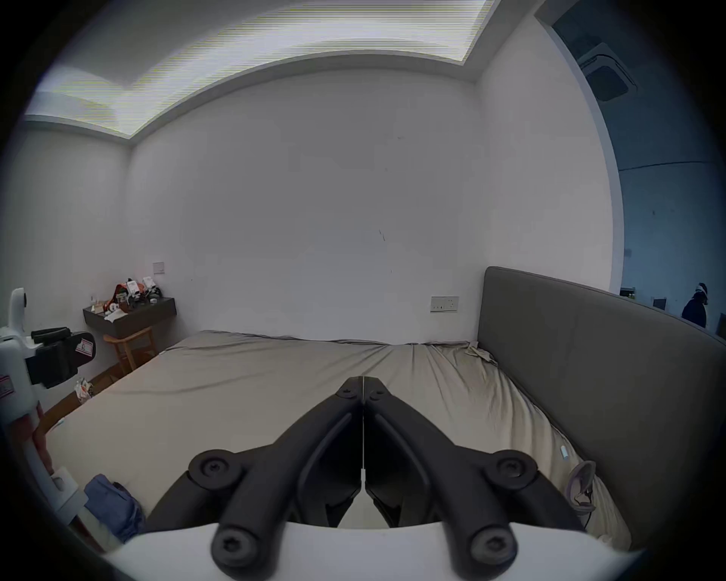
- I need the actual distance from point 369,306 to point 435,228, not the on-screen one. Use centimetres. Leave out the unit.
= 59.7
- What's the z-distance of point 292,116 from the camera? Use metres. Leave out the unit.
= 1.024
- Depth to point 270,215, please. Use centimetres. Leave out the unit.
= 116.5
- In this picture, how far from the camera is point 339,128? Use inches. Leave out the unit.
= 41.2
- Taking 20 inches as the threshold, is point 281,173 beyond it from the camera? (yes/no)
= Yes
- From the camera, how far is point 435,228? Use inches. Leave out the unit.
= 45.7
